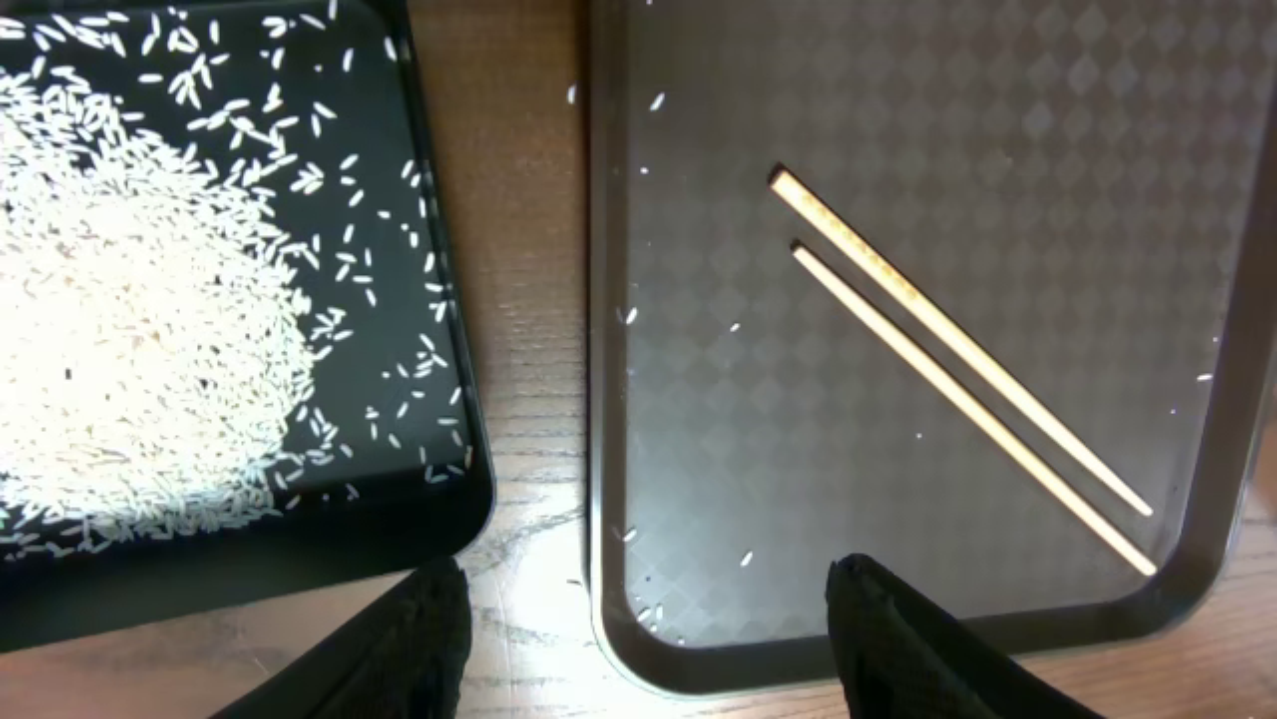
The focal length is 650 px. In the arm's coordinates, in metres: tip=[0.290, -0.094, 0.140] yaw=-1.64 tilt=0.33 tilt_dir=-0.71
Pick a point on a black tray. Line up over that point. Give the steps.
Black tray: pixel (1030, 136)
Where the gripper would land: (559, 375)
Error right in the picture ≈ 0.188 m
Error up in the picture ≈ 0.092 m
Picture right, in the arm's axes = (cos(yaw), sin(yaw)) = (cos(-1.64), sin(-1.64)) = (-0.069, -0.998)
Picture up, in the arm's axes = (-sin(yaw), cos(yaw)) = (0.998, -0.069)
Move = error right · picture right + error up · picture up = 0.188 · (-0.069, -0.998) + 0.092 · (0.998, -0.069) = (0.079, -0.194) m
Target = tip + move = (0.290, -0.094) + (0.079, -0.194) = (0.369, -0.288) m
Distance to move = √(0.079² + (-0.194)²) = 0.209 m
Lined up before the move (within 0.02 m)? 0.209 ≥ 0.02, so no
